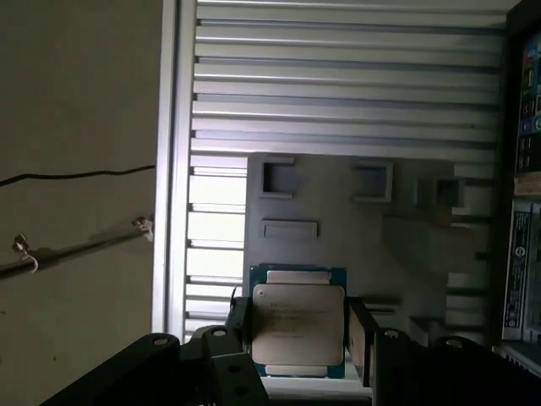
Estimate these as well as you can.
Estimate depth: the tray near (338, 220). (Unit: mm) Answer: 352 mm
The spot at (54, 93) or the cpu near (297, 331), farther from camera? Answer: the spot at (54, 93)
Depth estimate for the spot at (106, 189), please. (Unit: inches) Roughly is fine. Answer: 47 in
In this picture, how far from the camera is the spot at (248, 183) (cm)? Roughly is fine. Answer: 35 cm
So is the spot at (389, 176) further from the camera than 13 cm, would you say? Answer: yes
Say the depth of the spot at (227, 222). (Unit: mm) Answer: 362 mm
